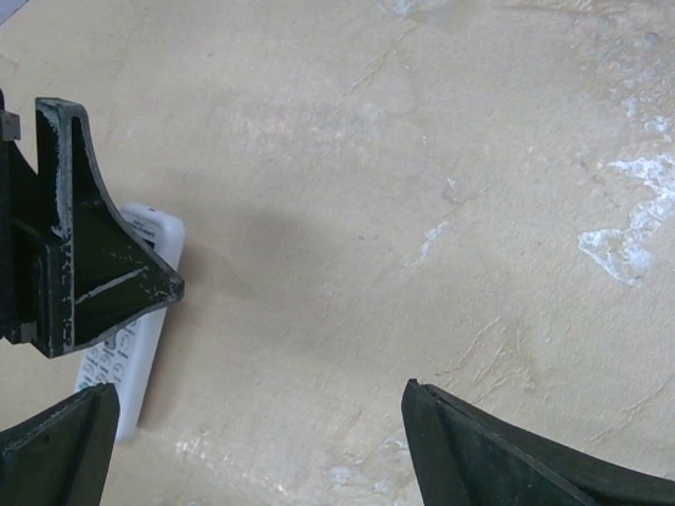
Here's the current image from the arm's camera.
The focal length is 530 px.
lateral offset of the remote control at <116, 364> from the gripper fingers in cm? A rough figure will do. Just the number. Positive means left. 9
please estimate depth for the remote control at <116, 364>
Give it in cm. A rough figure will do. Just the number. 30
